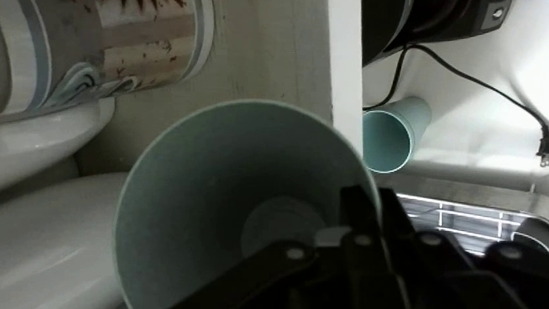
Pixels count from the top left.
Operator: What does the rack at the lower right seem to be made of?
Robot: Metal wire
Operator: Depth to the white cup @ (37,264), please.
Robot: Roughly 26.4 cm.
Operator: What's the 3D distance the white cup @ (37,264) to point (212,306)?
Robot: It comes to 20.3 cm.
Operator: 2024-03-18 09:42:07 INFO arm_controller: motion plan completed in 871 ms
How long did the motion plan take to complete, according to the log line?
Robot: The motion plan took 871 ms to complete.
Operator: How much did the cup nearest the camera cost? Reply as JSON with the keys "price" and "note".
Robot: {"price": null, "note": "The photo can't show what the cup cost."}
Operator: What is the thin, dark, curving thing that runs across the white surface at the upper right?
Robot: It is a power cord.
